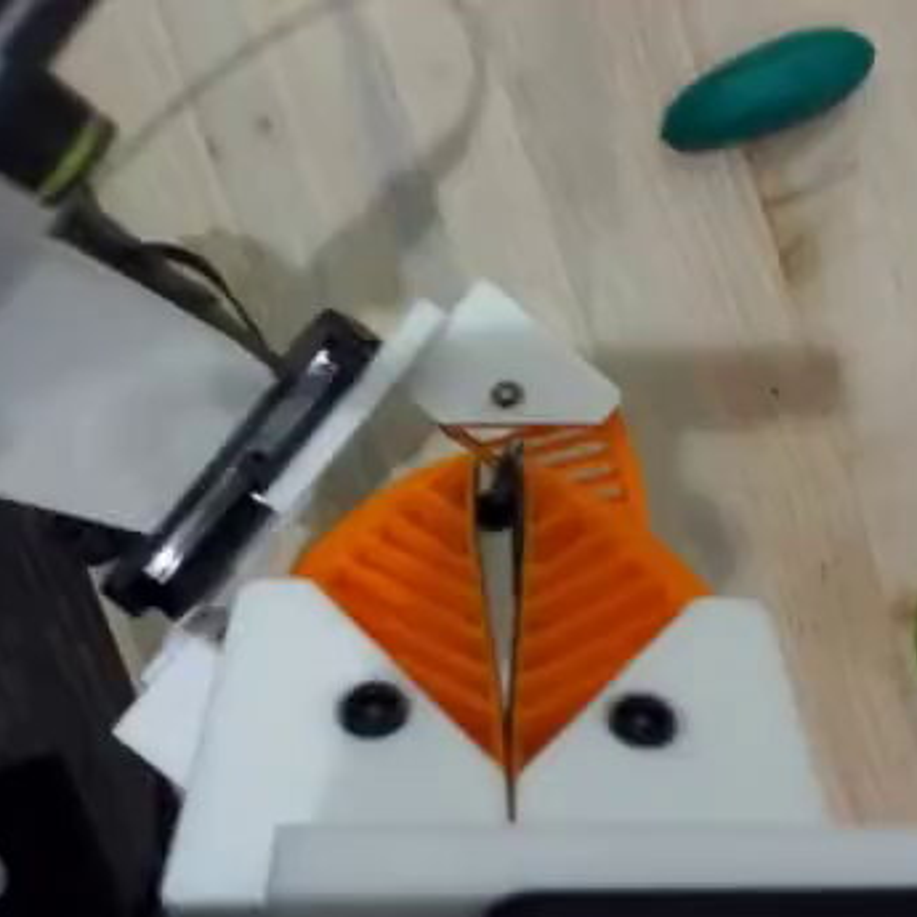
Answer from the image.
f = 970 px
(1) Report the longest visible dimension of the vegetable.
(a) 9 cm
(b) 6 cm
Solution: (a)
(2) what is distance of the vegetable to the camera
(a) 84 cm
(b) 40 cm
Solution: (b)
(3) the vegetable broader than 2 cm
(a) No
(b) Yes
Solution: (b)
